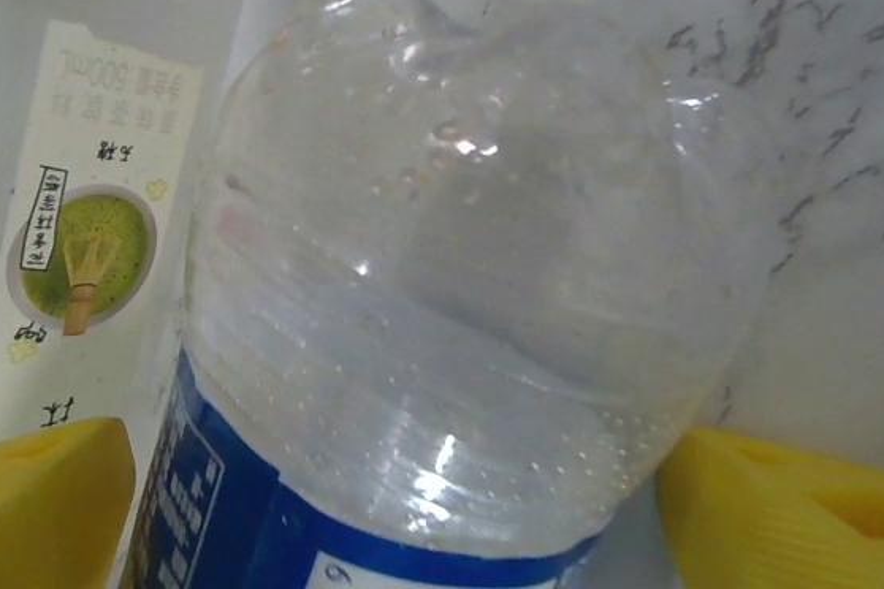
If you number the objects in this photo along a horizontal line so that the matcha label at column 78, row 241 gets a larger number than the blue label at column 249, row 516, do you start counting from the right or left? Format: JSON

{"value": "right"}

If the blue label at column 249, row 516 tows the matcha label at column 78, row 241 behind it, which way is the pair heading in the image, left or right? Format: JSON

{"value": "right"}

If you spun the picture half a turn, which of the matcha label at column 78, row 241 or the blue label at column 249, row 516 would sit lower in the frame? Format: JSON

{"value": "the matcha label"}

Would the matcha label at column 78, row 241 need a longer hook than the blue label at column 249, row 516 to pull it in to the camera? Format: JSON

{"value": "yes"}

